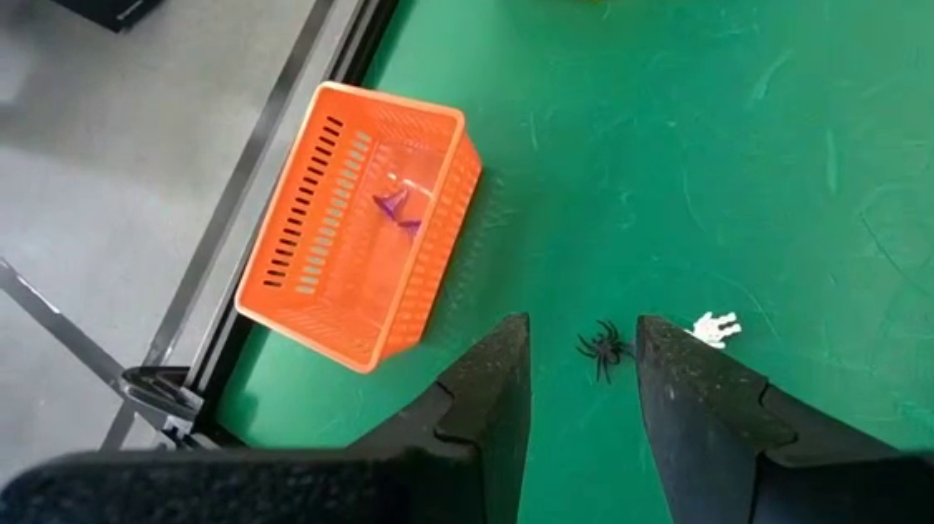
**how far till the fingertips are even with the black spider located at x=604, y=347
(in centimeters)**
That'd be 16.6 centimeters.

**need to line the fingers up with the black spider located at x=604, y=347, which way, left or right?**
Right for the black spider located at x=604, y=347.

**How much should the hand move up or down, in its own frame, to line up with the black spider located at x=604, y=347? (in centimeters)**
The gripper should go 10.2 centimeters down.

